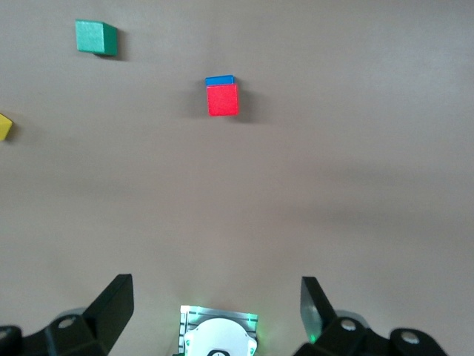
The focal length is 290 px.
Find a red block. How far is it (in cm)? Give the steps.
Pixel: (223, 96)
Edge pixels: (221, 84), (224, 115)
Size in the image = √((224 - 221)² + (115 - 84)²) = 31 px
Physical size ≈ 4.9 cm
Depth = focal length × physical size / size in the image = 290 × 4.9 / 31 = 45.8 cm
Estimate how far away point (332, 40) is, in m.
0.518
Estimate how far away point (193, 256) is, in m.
0.667
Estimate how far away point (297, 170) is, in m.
0.595
